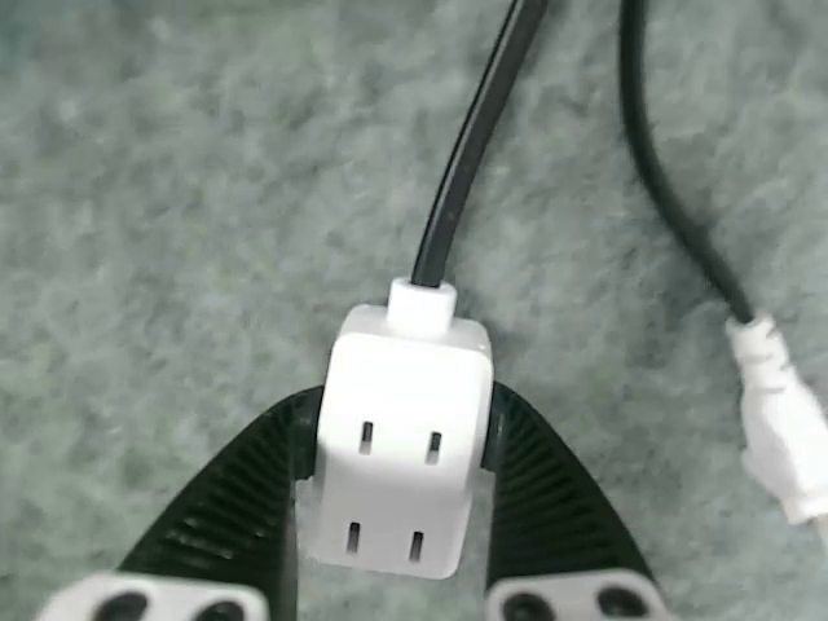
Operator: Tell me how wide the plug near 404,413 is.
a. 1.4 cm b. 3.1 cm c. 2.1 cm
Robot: b
